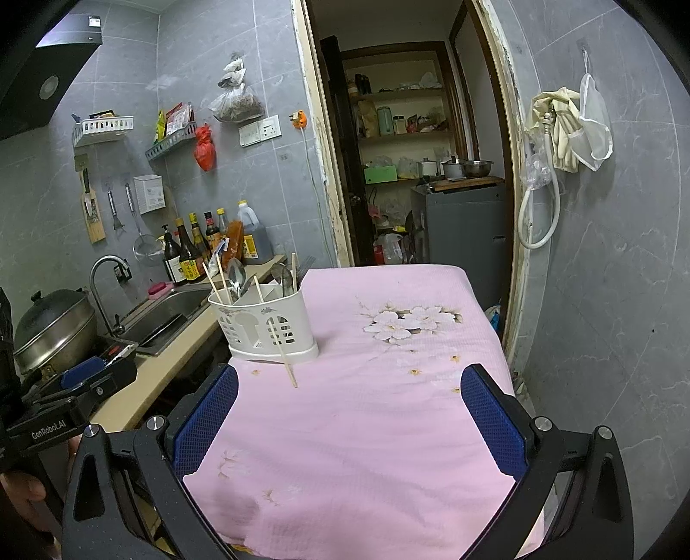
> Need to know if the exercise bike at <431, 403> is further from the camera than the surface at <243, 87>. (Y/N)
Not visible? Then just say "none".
none
